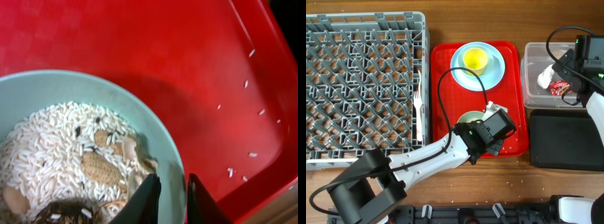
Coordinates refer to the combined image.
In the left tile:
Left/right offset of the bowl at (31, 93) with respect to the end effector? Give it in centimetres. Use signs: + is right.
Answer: -7.5
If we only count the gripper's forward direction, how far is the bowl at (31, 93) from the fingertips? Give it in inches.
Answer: 1.1
